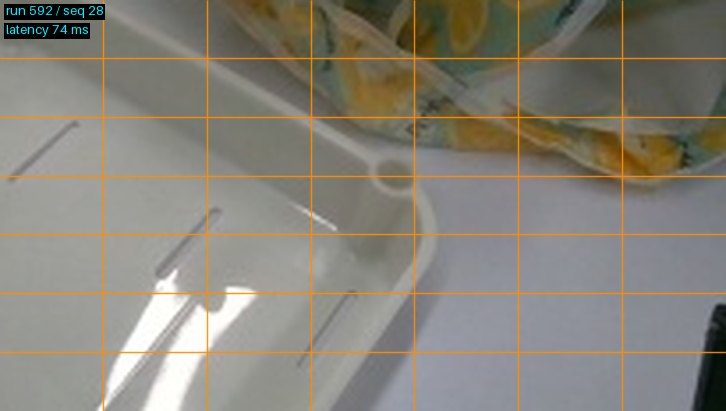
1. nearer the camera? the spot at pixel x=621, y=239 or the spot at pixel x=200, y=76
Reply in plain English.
The spot at pixel x=200, y=76 is the nearer one.
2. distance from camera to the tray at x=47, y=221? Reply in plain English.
25.0 cm.
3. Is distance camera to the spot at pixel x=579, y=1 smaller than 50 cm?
yep
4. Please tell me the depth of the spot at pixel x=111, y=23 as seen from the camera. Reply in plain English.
26.3 cm or so.
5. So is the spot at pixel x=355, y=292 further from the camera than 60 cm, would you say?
nope
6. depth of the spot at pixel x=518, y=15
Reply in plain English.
About 27.0 cm from the camera.
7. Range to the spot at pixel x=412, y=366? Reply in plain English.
Depth: 25.0 cm.
